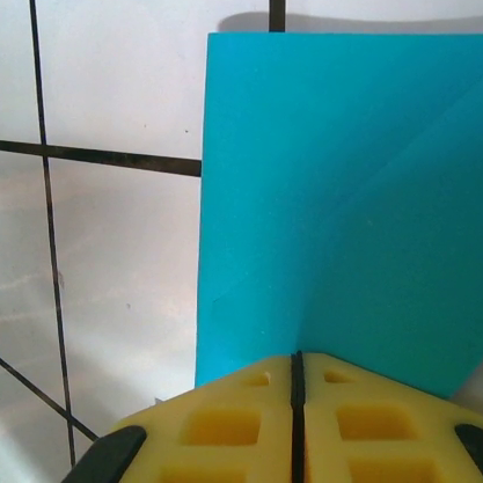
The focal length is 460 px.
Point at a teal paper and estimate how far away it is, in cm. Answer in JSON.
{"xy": [291, 155], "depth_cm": 8.4}
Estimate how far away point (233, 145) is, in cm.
9.3
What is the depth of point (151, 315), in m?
0.126
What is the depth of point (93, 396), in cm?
15.6
